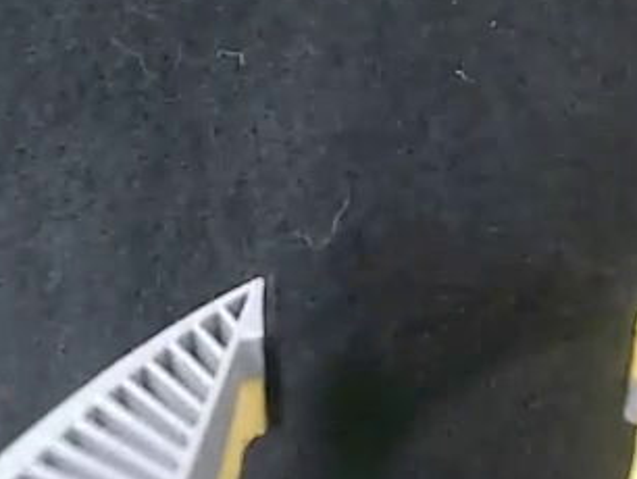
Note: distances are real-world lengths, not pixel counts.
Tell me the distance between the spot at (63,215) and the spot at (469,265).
About 6.0 cm
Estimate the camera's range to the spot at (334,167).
About 14.0 cm
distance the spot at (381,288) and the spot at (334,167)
About 1.9 cm
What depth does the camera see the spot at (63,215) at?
About 14.2 cm
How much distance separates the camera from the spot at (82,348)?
About 14.1 cm
